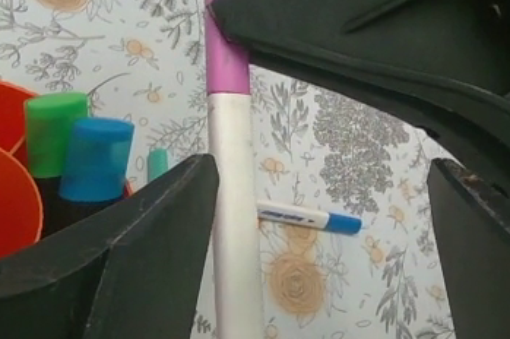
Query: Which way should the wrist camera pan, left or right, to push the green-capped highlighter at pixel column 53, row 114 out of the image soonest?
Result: right
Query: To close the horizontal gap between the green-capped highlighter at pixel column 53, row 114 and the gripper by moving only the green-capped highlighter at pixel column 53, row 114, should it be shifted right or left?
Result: right
